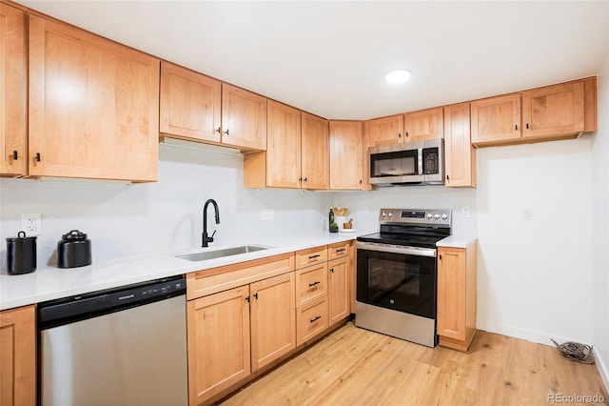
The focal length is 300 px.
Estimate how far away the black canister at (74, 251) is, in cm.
165.4
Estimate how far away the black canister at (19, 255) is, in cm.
151.2
